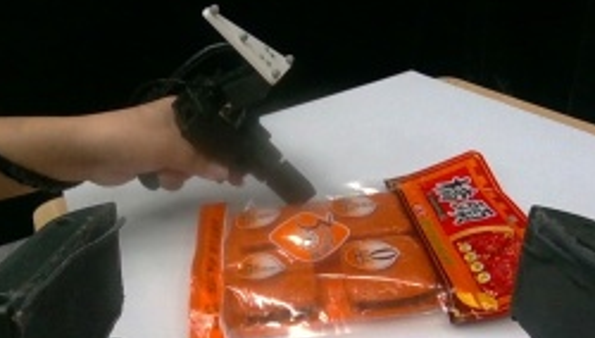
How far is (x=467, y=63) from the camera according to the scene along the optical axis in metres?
1.663

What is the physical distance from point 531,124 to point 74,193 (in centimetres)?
49.6

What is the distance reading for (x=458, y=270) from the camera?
0.355m

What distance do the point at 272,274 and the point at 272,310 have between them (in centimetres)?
3.2

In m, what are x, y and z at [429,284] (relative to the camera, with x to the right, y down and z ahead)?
(0.089, 0.078, 0.350)

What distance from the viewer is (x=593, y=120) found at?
155.9 centimetres

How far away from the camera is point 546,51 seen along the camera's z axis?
1536mm

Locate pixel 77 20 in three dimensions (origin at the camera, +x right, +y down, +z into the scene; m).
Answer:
(-0.465, -0.313, 1.088)

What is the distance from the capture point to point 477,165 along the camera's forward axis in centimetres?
43.9

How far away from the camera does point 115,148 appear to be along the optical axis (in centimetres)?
41.0

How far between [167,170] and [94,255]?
366mm

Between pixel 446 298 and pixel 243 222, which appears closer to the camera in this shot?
pixel 446 298

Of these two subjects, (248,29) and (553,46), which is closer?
(248,29)

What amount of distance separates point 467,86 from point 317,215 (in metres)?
0.379

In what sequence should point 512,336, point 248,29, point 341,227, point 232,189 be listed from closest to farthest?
point 512,336 < point 341,227 < point 232,189 < point 248,29

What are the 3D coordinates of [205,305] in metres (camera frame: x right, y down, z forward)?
(-0.065, 0.097, 0.357)

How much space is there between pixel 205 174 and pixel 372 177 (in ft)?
0.546

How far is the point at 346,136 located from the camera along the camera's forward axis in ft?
1.949

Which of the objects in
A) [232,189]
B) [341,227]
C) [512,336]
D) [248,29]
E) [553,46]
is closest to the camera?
[512,336]

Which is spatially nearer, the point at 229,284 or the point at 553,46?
the point at 229,284

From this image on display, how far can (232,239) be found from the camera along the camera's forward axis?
1.387 ft

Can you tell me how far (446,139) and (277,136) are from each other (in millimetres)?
188

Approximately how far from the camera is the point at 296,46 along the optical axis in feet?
4.494
